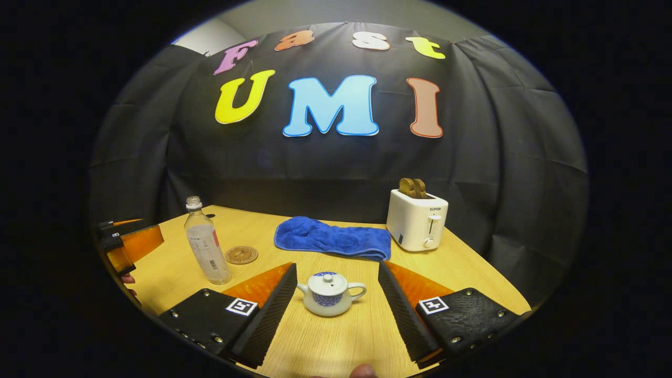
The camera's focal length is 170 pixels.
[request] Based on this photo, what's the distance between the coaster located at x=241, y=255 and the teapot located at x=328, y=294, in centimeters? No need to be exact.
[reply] That's roughly 29 cm.
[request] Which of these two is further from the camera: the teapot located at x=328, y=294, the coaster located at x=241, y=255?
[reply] The more distant is the coaster.
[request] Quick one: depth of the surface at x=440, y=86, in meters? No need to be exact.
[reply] Looks like 0.48 m.
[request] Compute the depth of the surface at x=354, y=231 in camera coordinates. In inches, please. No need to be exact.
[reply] Approximately 20 in.
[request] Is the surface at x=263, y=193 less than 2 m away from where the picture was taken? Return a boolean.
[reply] True
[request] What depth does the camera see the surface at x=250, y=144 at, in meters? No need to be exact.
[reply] Roughly 0.61 m.
